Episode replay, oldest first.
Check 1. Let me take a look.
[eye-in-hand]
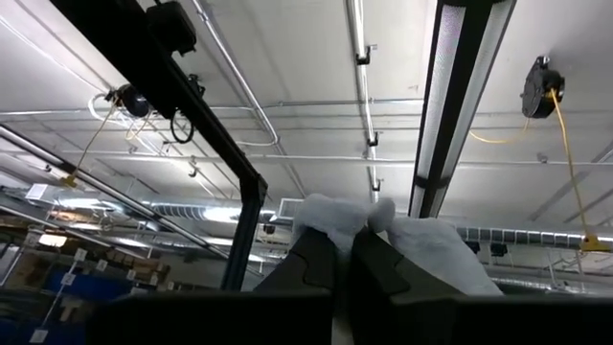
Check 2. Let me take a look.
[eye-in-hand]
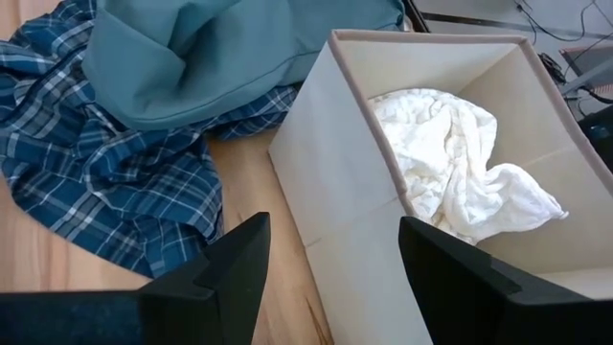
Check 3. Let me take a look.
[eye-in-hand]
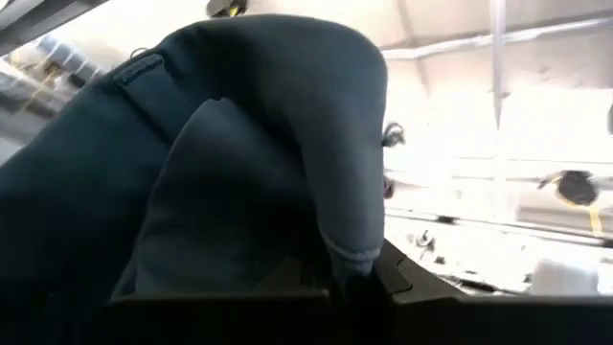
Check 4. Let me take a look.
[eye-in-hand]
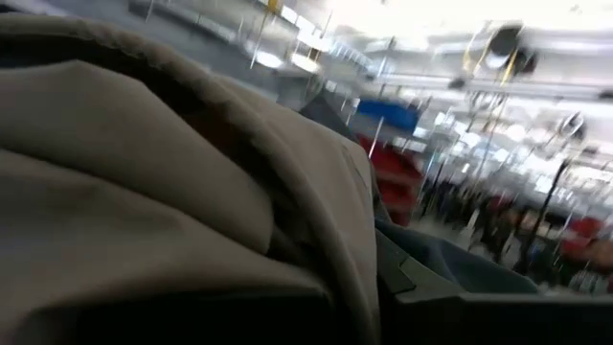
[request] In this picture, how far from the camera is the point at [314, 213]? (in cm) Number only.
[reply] 6.8
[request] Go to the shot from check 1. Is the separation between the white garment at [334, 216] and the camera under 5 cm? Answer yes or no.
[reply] no
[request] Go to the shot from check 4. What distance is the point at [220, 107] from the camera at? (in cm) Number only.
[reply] 6.8
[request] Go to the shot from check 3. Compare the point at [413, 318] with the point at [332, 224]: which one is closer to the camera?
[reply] point at [413, 318]
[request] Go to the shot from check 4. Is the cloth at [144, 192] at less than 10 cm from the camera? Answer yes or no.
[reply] yes
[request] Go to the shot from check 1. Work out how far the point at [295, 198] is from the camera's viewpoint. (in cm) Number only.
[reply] 414.8
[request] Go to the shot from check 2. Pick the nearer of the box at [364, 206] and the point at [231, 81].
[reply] box at [364, 206]
